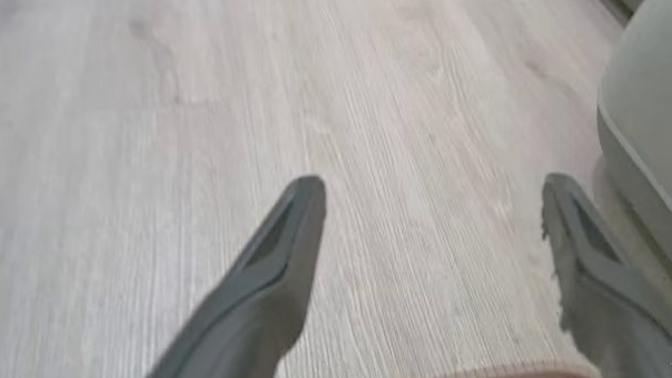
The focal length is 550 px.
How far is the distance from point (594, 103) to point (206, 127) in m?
0.526

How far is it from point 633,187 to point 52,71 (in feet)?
2.236

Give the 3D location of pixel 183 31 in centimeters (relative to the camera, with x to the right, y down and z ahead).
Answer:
(-20.5, -21.5, 77.4)

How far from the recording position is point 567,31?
85.1 cm

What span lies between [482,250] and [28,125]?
50.7cm

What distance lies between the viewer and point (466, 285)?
0.548 metres

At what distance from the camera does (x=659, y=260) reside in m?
0.536

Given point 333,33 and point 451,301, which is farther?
point 333,33

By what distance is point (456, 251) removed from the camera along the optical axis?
0.574 meters

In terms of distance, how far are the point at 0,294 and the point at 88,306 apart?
2.91 inches

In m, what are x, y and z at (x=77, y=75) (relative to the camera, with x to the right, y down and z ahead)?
(-0.304, -0.139, 0.707)

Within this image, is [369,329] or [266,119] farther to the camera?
[266,119]

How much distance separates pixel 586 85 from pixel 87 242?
661 millimetres

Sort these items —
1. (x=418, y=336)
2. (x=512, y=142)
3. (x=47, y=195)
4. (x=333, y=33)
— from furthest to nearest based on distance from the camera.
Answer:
1. (x=333, y=33)
2. (x=512, y=142)
3. (x=47, y=195)
4. (x=418, y=336)

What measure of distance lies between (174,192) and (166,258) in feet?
0.255

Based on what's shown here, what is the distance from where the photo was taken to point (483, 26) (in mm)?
840

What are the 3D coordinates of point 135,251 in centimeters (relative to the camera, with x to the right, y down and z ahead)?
(-18.3, 5.6, 56.3)

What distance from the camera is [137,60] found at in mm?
729

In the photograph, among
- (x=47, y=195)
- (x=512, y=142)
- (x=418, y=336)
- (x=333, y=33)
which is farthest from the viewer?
(x=333, y=33)

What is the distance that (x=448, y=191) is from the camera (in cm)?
62.4

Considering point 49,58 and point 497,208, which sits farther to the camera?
point 49,58

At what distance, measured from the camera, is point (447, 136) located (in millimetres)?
679

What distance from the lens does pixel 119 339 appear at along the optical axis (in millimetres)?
511
